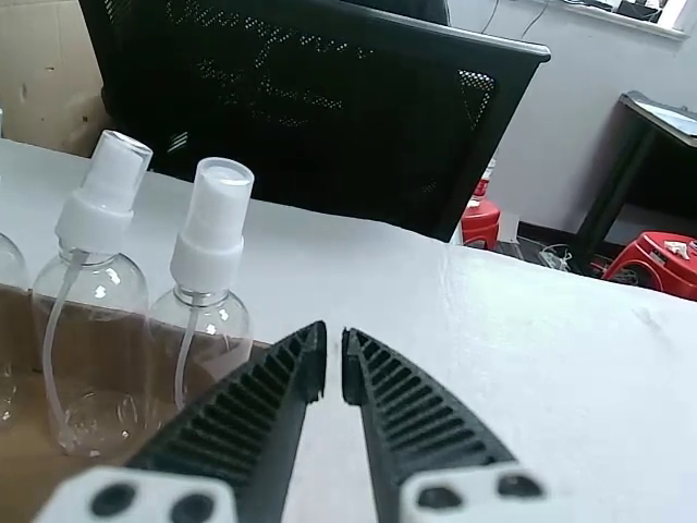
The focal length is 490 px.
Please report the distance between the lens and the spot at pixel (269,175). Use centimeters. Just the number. 61.9
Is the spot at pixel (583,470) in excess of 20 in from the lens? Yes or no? No.
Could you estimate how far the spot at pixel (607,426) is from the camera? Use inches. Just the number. 13.2
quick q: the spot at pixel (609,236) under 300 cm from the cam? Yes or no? Yes.
